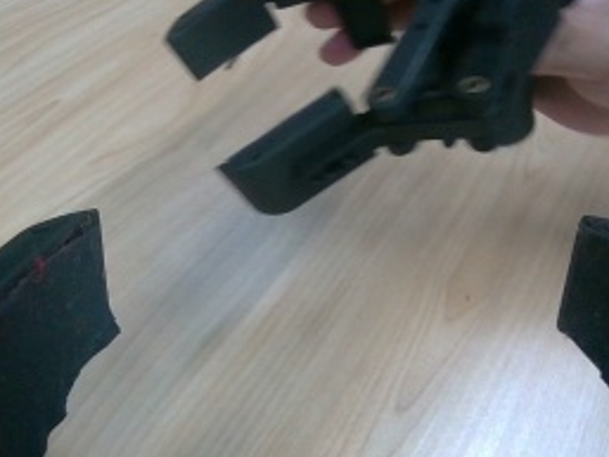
Prompt: quick q: the spot at pixel (337,325) under 5 inches from the cam?
Response: No.

Prompt: Give me the depth of the spot at pixel (394,268). Give it in inches.
Response: About 11.6 inches.

Prompt: Based on this photo, what's the distance between the spot at pixel (337,325) and the spot at pixel (119,304), in inches?
Response: About 4.5 inches.

Prompt: Please give distance of the spot at pixel (309,413) from the spot at pixel (20,252). Give it in inches.
Response: About 7.6 inches.

